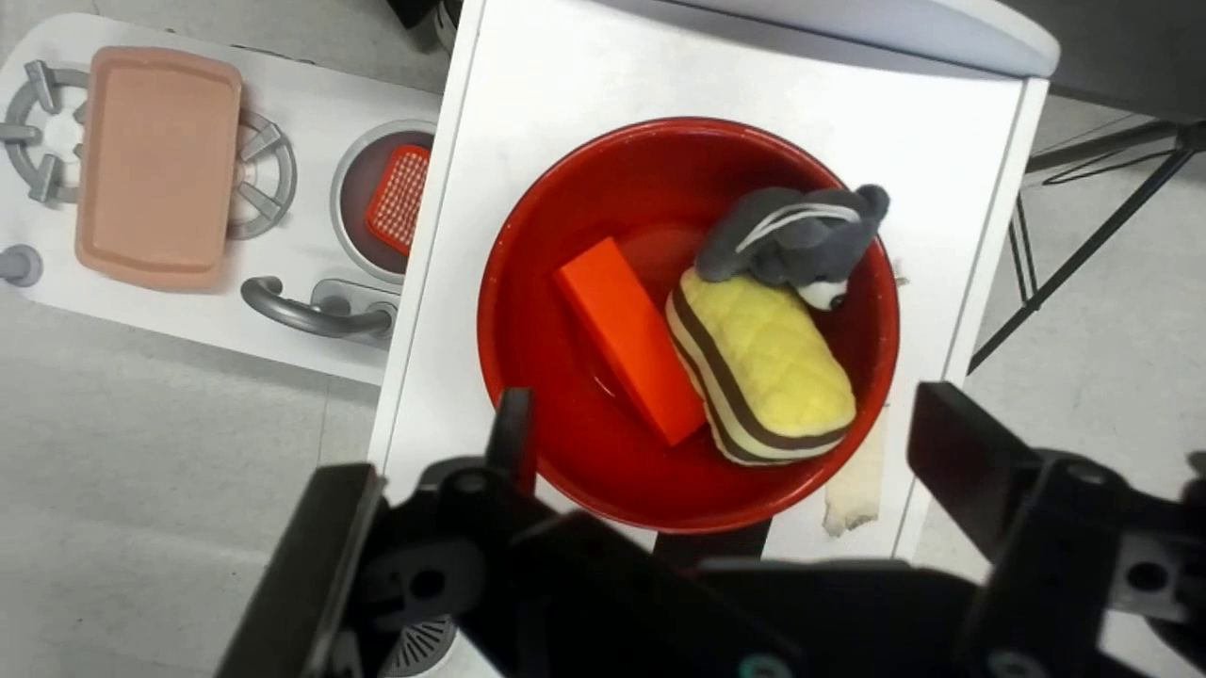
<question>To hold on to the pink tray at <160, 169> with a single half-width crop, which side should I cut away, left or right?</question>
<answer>right</answer>
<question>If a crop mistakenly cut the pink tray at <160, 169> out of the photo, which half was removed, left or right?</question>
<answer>left</answer>
